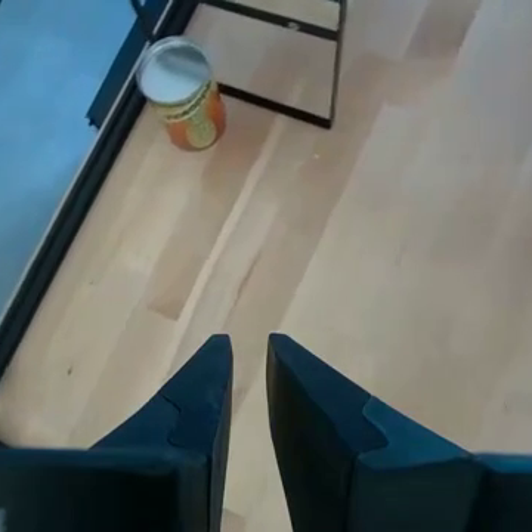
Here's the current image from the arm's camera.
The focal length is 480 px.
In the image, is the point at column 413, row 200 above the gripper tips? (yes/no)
Yes.
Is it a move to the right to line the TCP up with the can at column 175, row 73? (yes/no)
No.
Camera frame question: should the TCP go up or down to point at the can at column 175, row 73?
up
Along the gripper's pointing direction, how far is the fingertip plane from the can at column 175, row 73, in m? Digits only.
0.372
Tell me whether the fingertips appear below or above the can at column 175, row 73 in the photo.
Below.
